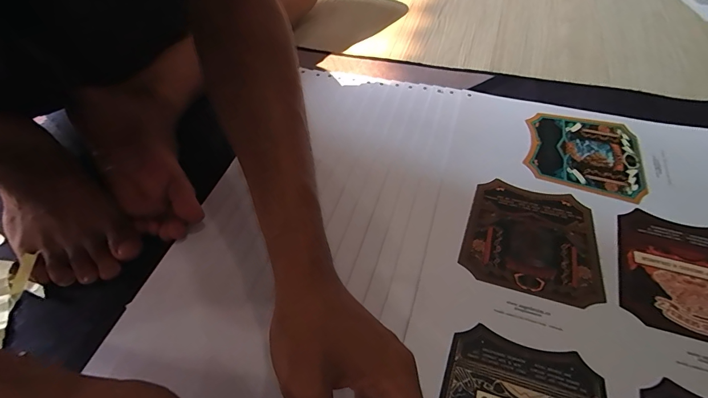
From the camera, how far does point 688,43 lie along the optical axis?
557 mm

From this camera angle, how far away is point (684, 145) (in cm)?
42.1

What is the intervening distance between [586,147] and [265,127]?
37.2 centimetres

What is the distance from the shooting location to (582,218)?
369 millimetres

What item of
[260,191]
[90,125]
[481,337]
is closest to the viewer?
[260,191]

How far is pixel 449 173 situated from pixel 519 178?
0.077 metres

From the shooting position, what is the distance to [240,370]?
0.297m

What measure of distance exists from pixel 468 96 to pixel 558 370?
0.345 meters

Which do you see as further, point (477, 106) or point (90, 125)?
point (477, 106)

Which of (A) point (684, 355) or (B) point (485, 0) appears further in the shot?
(B) point (485, 0)

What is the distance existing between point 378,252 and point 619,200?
257mm

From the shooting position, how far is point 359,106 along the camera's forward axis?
0.499 meters

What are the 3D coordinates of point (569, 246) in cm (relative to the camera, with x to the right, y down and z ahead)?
(20.6, 4.6, 35.0)

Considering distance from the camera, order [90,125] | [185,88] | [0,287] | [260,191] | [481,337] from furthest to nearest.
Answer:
[185,88] → [90,125] → [0,287] → [481,337] → [260,191]

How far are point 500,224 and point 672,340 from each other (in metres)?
0.158

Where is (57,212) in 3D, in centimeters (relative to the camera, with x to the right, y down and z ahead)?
(-28.9, 1.3, 35.7)

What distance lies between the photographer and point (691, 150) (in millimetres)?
416

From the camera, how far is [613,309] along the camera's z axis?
0.313 m

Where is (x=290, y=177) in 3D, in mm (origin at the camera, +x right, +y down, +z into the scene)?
(-44, -15, 253)

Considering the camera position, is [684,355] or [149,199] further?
[149,199]

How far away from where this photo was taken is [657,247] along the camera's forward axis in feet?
1.131

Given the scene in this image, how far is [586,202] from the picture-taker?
0.379 meters

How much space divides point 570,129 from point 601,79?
0.417 ft
